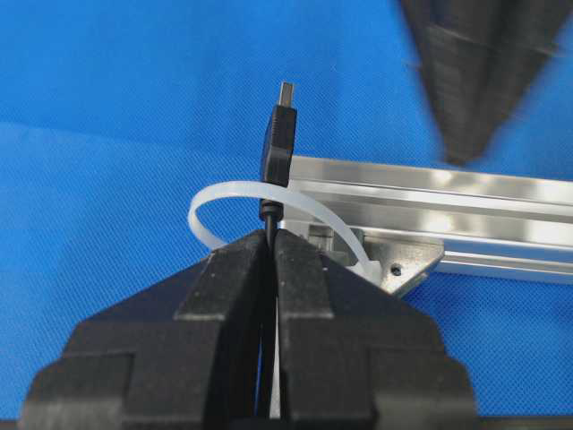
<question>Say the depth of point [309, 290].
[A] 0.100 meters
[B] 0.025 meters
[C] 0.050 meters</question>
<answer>[A] 0.100 meters</answer>
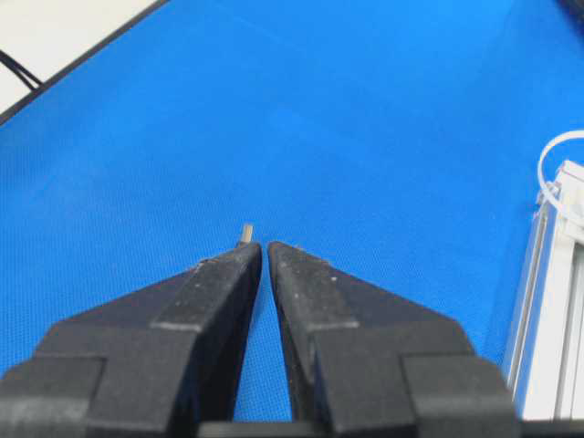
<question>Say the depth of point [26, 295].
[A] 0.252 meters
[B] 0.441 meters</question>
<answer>[A] 0.252 meters</answer>
